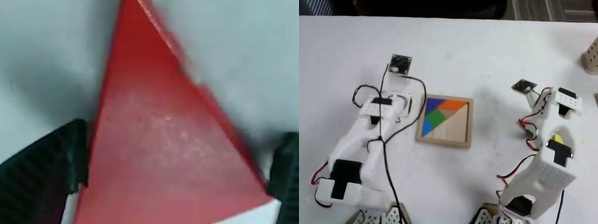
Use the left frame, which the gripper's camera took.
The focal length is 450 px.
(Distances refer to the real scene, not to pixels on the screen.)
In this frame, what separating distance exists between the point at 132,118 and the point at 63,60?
24 mm

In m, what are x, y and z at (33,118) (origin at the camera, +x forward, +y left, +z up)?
(0.128, 0.034, -0.002)

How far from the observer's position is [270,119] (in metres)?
0.12

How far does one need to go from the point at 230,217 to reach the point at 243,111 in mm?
36

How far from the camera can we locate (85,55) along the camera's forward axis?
11.6cm

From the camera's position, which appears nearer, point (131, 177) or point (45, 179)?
point (45, 179)

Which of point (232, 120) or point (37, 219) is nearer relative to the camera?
point (37, 219)

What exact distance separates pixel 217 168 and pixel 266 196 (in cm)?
1.7

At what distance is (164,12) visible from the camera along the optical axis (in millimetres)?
108

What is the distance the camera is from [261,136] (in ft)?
0.42

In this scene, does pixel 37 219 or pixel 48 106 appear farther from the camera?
pixel 48 106

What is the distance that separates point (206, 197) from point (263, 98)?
0.114ft

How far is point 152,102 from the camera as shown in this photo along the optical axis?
0.12 metres

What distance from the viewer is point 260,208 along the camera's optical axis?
14.7cm

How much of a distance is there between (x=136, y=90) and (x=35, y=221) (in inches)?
1.64

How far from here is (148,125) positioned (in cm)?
12.3

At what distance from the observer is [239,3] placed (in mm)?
105

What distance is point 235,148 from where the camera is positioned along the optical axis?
12.6 centimetres

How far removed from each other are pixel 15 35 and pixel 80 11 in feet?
0.06

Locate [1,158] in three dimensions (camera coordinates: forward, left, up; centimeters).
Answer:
(13.8, 4.6, -1.5)

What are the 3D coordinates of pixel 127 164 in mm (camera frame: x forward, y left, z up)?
(131, 6, -15)
